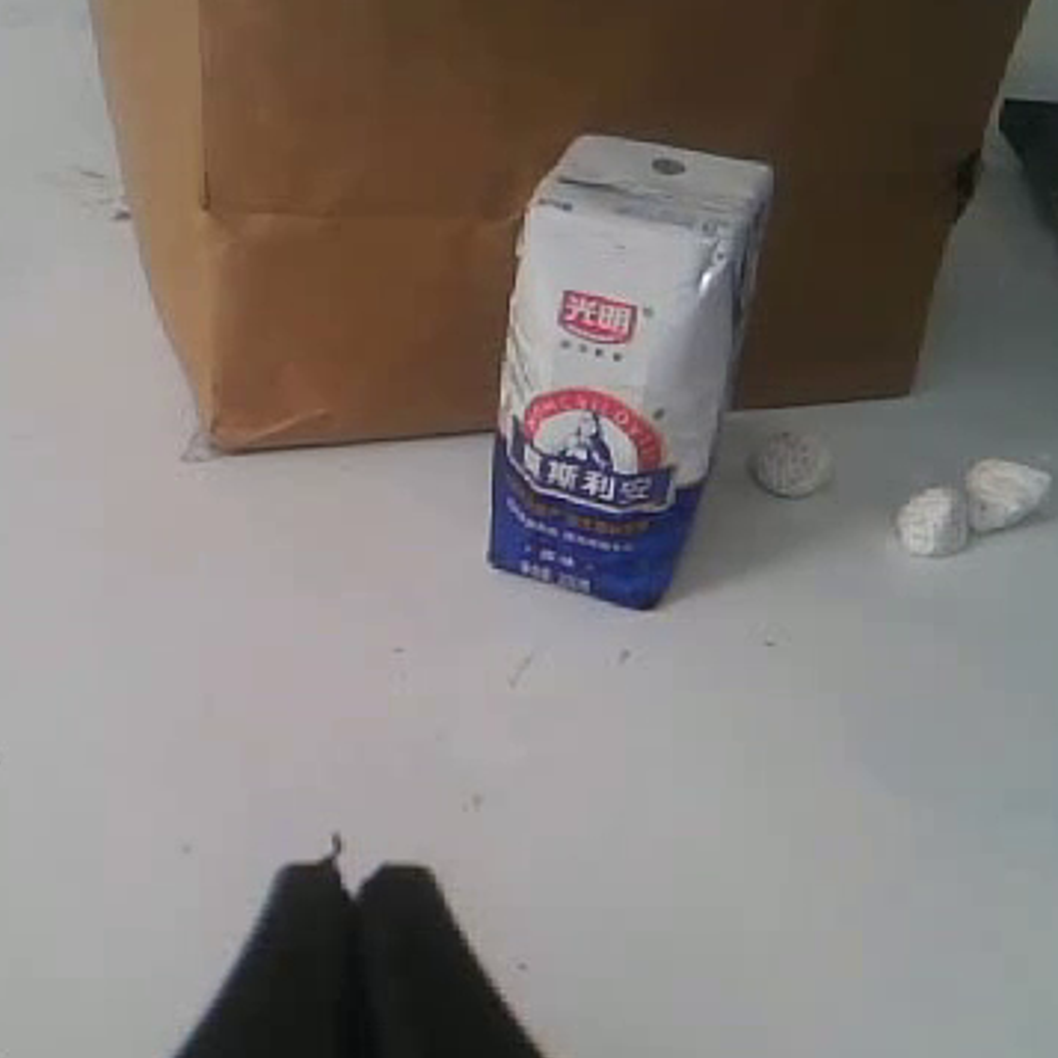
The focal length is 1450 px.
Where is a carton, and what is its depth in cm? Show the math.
Location: (632, 368)
Opposite edges: (566, 588), (660, 144)
Size in the image = sqrt((660 - 566)**2 + (588 - 144)**2) = 454 px
Actual size ~ 10.7 cm
Distance = focal length * actual size / size in the image = 1450 * 10.7 / 454 = 34.2 cm
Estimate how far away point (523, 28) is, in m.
0.334
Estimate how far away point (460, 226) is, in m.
0.367
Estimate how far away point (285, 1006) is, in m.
0.091
